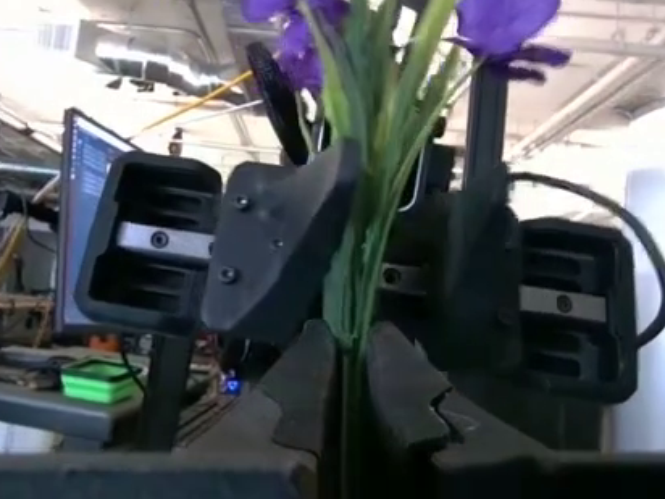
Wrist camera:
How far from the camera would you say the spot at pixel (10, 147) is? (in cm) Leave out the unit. 500.8
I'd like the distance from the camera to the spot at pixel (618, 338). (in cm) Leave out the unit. 18.4
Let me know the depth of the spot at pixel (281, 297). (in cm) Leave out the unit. 14.3
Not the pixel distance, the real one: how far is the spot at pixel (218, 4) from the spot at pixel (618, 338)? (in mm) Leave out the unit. 3870
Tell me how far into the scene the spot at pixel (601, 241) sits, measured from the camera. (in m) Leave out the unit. 0.198
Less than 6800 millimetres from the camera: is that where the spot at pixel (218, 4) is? yes
